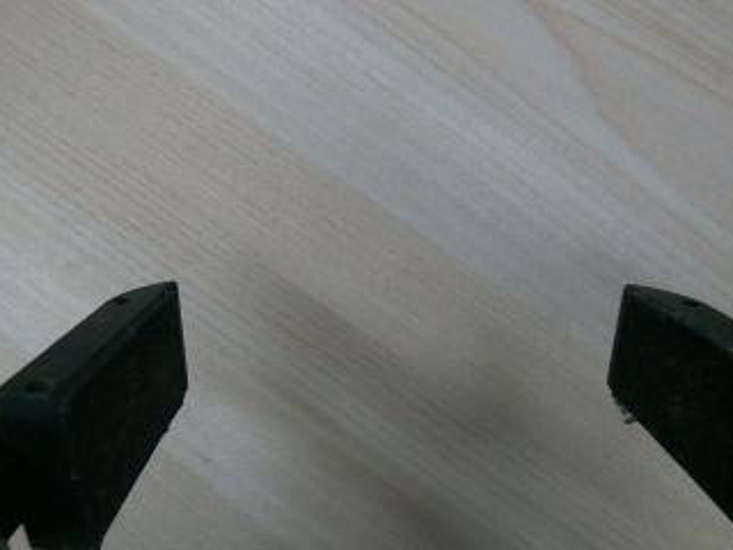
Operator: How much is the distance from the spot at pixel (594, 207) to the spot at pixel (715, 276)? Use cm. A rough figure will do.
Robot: 4 cm
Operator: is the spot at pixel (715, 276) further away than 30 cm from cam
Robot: no
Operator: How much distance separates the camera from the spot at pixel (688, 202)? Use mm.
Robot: 129 mm
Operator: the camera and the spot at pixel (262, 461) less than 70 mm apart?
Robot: no
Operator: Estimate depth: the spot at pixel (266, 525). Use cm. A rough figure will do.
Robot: 12 cm
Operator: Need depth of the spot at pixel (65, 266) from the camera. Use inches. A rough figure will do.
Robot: 5 in
